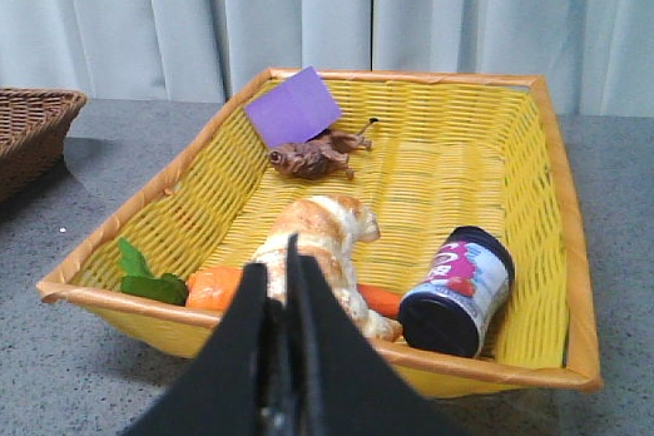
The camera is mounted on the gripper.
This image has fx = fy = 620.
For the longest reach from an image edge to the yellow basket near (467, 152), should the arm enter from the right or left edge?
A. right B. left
B
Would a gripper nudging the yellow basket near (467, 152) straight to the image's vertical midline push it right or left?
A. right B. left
B
